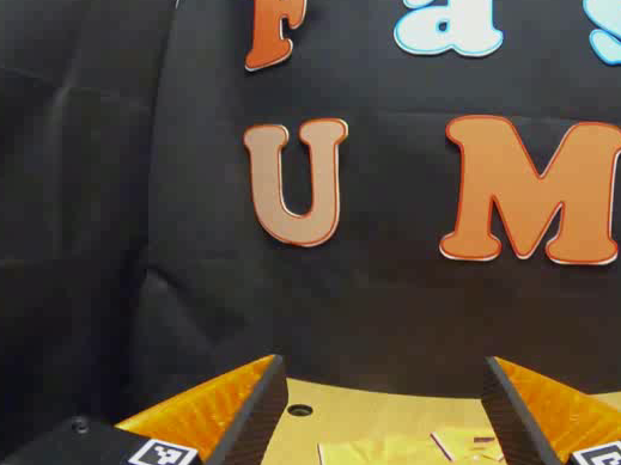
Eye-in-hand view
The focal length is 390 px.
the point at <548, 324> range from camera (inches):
25.9
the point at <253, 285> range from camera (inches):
35.7
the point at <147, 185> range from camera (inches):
37.2
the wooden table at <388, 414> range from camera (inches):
28.6
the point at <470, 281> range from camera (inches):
29.1
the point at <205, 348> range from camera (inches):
37.0
